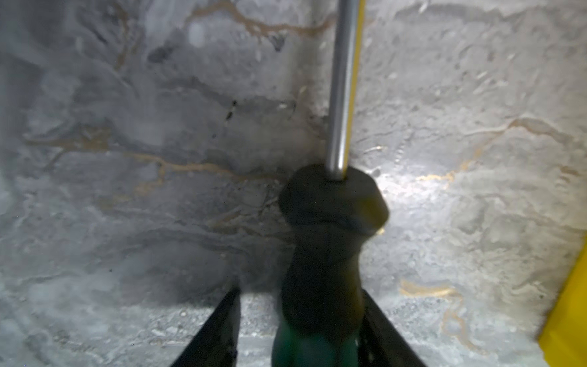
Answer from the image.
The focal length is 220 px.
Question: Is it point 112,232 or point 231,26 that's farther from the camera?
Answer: point 112,232

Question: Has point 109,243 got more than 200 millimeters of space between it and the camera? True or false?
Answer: false

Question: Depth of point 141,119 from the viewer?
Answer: 66 millimeters

